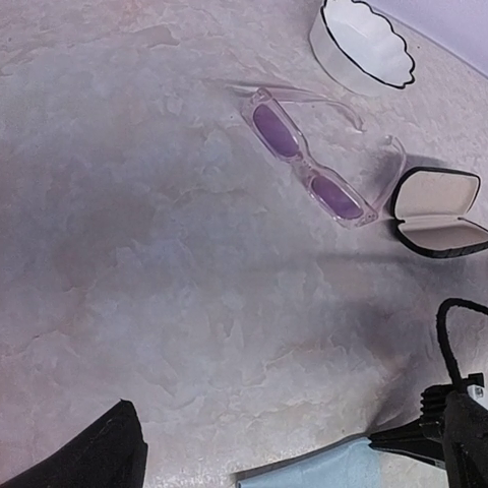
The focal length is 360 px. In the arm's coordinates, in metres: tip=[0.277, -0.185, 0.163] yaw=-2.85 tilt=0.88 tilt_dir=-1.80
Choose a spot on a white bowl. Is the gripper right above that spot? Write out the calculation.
White bowl: pixel (356, 45)
Spot straight below the gripper: (174, 377)
Offset right in the image ~ 0.184 m
Offset up in the image ~ 0.372 m
Image right, in the arm's axes = (cos(yaw), sin(yaw)) = (cos(-2.85), sin(-2.85)) = (-0.958, -0.287)
Image up, in the arm's axes = (-sin(yaw), cos(yaw)) = (0.287, -0.958)
Move = offset right * image right + offset up * image up = 0.184 * (-0.958, -0.287) + 0.372 * (0.287, -0.958) = (-0.070, -0.409) m
Goal = tip + move = (0.277, -0.185) + (-0.070, -0.409) = (0.207, -0.594) m
Length of the move = sqrt((-0.070)**2 + (-0.409)**2) = 0.415 m
Lined up (within 0.02 m)? 0.415 >= 0.02, so no
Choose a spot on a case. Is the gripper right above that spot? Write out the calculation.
Case: pixel (433, 197)
Spot straight below the gripper: (174, 377)
Offset right in the image ~ 0.258 m
Offset up in the image ~ 0.171 m
Image right, in the arm's axes = (cos(yaw), sin(yaw)) = (cos(-2.85), sin(-2.85)) = (-0.958, -0.287)
Image up, in the arm's axes = (-sin(yaw), cos(yaw)) = (0.287, -0.958)
Move = offset right * image right + offset up * image up = 0.258 * (-0.958, -0.287) + 0.171 * (0.287, -0.958) = (-0.198, -0.238) m
Goal = tip + move = (0.277, -0.185) + (-0.198, -0.238) = (0.079, -0.423) m
Length of the move = sqrt((-0.198)**2 + (-0.238)**2) = 0.310 m
Lined up (within 0.02 m)? 0.310 >= 0.02, so no
